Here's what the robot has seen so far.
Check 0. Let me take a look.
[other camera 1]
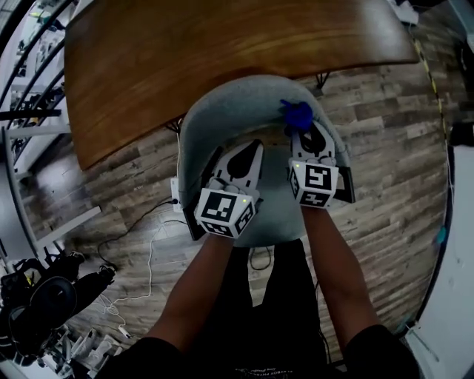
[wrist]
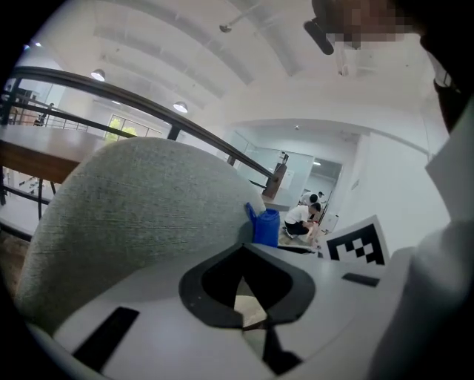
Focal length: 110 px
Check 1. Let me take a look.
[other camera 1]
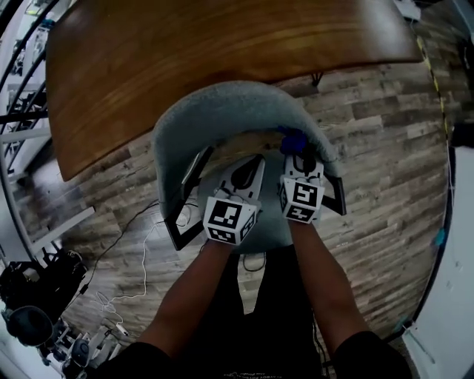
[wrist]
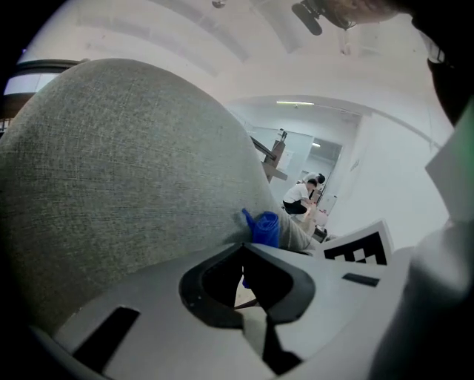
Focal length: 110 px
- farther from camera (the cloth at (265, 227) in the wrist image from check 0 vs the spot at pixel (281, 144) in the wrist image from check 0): the spot at pixel (281, 144) in the wrist image from check 0
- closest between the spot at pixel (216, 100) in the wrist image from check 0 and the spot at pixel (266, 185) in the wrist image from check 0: the spot at pixel (266, 185) in the wrist image from check 0
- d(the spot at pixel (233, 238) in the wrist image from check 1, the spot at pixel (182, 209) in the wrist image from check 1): 0.3 ft
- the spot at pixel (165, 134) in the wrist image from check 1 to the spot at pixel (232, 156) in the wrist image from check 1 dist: 0.3 ft
